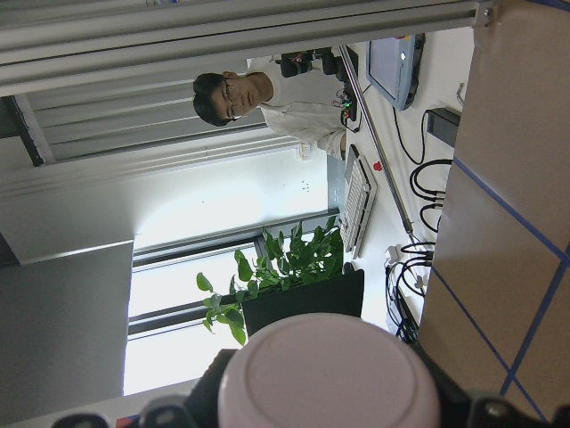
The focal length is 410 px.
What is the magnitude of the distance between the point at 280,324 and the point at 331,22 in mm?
412

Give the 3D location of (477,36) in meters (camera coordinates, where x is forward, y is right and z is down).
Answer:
(0.534, 0.247, -0.230)

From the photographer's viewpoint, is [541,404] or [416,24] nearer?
[416,24]

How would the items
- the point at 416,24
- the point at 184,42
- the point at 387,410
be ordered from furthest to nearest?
the point at 416,24
the point at 184,42
the point at 387,410

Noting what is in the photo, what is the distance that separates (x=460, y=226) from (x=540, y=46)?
1.001ft

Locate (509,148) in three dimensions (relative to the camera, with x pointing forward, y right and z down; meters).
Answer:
(0.527, 0.284, -0.083)

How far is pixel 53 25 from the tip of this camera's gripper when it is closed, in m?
0.420

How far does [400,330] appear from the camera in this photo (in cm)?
116.6

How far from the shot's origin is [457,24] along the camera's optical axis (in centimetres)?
49.5

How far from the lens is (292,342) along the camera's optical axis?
0.123m

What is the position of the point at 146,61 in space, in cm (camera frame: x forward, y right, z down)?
(43.6, -14.8, -16.0)

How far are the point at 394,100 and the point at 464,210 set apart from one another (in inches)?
14.24

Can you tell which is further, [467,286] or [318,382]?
[467,286]

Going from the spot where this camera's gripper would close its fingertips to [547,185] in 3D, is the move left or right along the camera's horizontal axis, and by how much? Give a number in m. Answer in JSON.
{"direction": "right", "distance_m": 0.290}

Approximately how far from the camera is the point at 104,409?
257.7 centimetres

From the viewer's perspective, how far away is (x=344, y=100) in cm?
125.8

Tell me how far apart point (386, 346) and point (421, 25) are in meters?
0.462

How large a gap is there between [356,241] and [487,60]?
3.131 ft

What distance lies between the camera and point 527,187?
51.1 cm

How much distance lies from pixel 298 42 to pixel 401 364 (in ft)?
1.370

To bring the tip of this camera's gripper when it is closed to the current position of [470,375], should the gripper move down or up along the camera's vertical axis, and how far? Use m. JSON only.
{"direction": "down", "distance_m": 0.233}

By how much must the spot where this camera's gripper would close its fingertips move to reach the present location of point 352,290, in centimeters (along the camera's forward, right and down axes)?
(90.0, 15.5, 13.7)

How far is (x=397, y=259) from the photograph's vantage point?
1142mm

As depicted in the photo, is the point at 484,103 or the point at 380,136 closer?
the point at 484,103

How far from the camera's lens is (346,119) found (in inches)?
51.37

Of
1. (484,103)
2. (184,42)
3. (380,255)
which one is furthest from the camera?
(380,255)

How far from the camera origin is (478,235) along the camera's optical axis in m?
0.633
